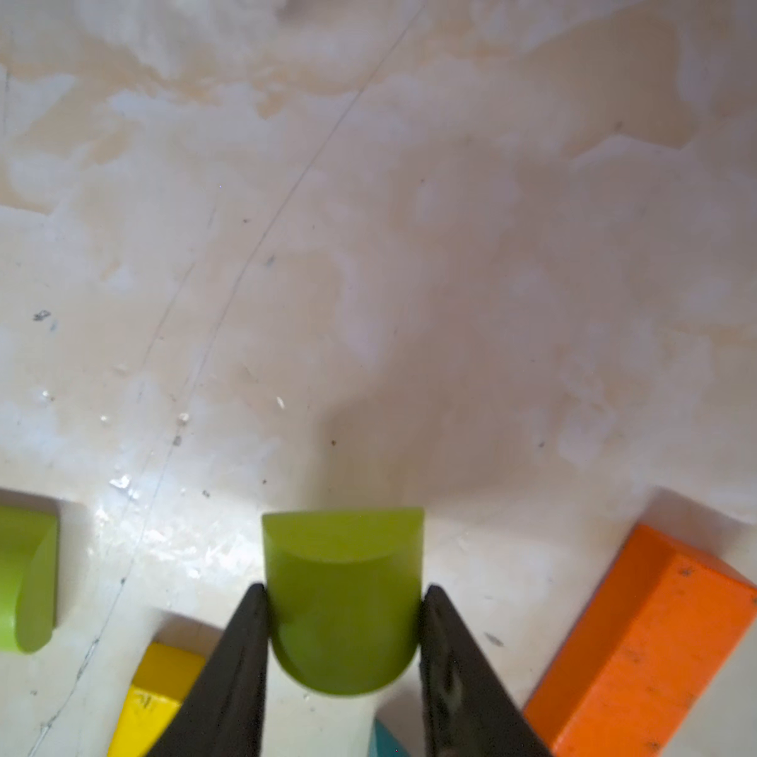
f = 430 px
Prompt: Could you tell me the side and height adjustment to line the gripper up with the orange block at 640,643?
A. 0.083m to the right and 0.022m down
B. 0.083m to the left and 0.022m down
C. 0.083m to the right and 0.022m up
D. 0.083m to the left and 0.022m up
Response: A

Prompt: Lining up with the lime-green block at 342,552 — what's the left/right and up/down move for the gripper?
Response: 0.003m to the right and 0.019m up

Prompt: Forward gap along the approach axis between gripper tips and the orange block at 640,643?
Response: 0.009m

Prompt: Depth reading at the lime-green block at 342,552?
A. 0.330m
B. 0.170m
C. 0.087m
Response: C

